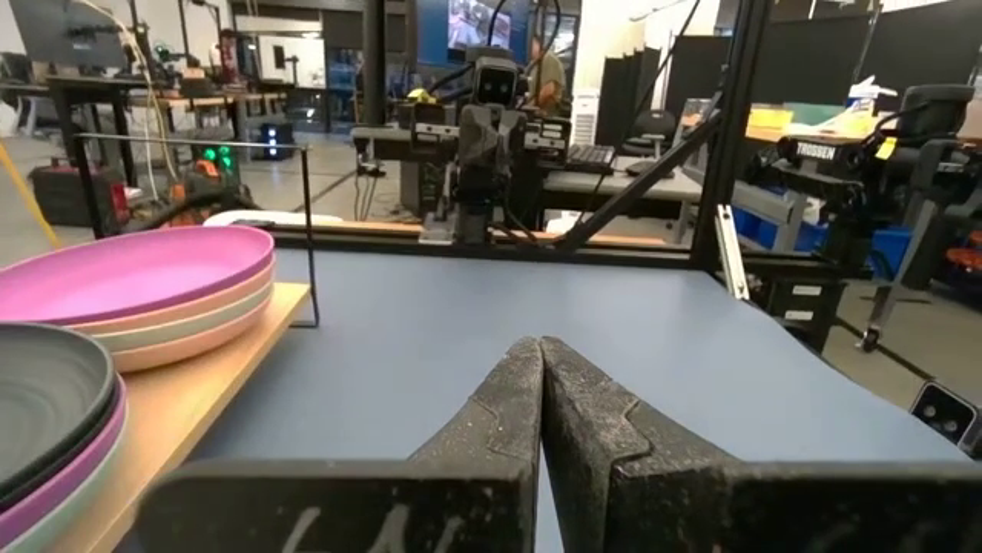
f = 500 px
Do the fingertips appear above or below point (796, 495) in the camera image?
Above.
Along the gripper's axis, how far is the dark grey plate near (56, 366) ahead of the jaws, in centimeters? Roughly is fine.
~12 cm.
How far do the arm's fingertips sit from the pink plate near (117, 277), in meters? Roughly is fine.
~0.45 m.
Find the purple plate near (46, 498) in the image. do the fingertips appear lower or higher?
Higher.
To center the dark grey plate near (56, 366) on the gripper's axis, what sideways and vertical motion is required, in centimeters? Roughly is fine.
23 cm to the left, 7 cm down.
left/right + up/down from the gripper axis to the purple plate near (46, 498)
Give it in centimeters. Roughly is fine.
18 cm to the left, 9 cm down.
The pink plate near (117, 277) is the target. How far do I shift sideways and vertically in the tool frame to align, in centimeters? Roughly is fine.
33 cm to the left, 8 cm down.
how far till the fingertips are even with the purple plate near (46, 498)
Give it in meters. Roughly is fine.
~0.05 m.
